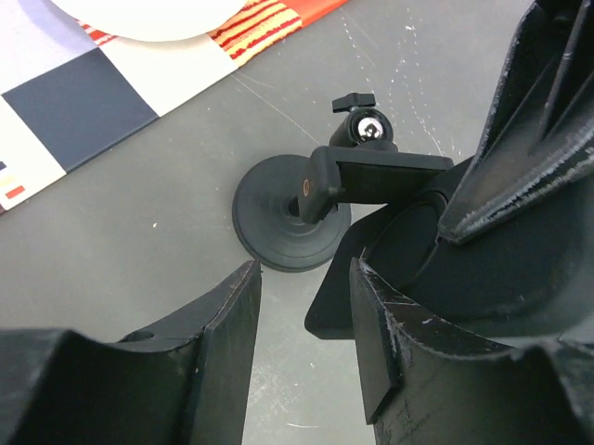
The distance from the camera to pixel (249, 30) is 367 millimetres.
The camera sees pixel (369, 298) at a depth of 101 millimetres.
The distance of pixel (504, 98) from pixel (246, 40) is about 308 millimetres.
In camera coordinates, pixel (420, 334) has a depth of 77 millimetres.
Pixel (417, 222) lies at a distance from pixel (420, 334) of about 85 millimetres.
